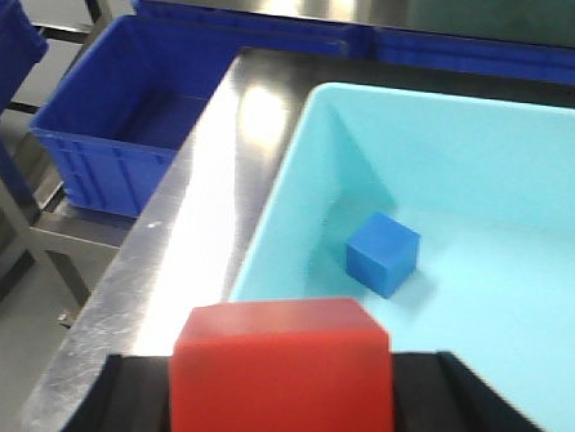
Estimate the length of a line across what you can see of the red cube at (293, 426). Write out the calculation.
Real size ≈ 3.4 cm
Edges: (172, 430), (393, 424)
Size in pixels = √((393 − 172)² + (430 − 424)²) = 221 px
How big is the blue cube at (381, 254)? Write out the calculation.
Real size ≈ 4.6 cm
Edges: (362, 284), (401, 225)
Size in pixels = √((401 − 362)² + (284 − 225)²) = 71 px
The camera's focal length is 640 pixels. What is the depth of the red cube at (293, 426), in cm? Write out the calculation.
Depth = focal length × real size / size in pixels = 640 × 3.4 / 221 = 9.8 cm
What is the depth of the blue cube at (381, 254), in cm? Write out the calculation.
Depth = focal length × real size / size in pixels = 640 × 4.6 / 71 = 41.5 cm
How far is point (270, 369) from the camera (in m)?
0.095
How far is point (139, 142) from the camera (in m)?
1.110
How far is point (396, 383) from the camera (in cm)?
10.5
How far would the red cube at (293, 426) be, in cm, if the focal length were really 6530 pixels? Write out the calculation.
Depth = focal length × real size / size in pixels = 6530 × 3.4 / 221 = 100.5 cm
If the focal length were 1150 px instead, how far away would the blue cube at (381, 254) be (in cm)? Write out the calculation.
Depth = focal length × real size / size in pixels = 1150 × 4.6 / 71 = 74.5 cm
